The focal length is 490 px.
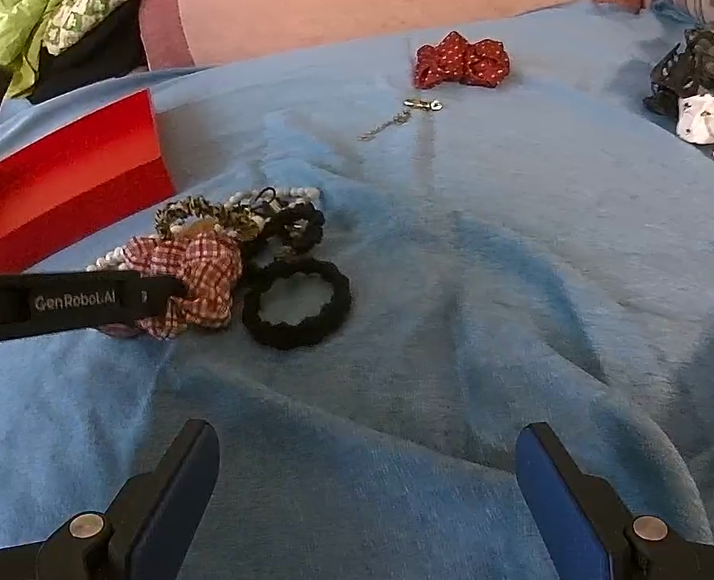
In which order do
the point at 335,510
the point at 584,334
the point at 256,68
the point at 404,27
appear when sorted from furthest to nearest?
the point at 404,27 > the point at 256,68 > the point at 584,334 > the point at 335,510

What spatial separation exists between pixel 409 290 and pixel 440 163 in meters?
0.13

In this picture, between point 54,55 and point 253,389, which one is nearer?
point 253,389

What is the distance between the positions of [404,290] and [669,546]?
176 mm

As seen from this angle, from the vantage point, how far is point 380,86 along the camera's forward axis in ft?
1.44

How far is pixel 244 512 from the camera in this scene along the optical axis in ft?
0.54

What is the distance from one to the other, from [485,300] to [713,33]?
0.40 metres

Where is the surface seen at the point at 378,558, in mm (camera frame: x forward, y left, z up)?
(147, -7, -90)

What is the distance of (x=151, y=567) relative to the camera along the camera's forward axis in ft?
0.23

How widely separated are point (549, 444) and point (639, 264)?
0.16 m

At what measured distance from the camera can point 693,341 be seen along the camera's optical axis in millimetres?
172

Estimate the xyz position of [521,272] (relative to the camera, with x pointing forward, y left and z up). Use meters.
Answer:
(0.222, -0.078, 0.008)

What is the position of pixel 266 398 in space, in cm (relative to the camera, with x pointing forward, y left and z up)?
(19.1, 3.7, -4.4)

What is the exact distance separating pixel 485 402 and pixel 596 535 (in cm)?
10.7

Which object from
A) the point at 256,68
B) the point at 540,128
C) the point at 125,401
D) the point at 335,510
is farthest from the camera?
the point at 256,68

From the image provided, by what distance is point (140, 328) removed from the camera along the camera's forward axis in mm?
236

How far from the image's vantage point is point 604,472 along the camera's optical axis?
14.0 cm

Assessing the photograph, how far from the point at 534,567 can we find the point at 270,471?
10.1 centimetres

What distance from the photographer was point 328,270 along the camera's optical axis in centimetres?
24.3

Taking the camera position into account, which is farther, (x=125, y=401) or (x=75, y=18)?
(x=75, y=18)

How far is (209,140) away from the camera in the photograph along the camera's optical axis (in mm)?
425

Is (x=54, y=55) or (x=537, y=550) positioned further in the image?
(x=54, y=55)

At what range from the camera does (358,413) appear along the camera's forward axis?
0.19 metres
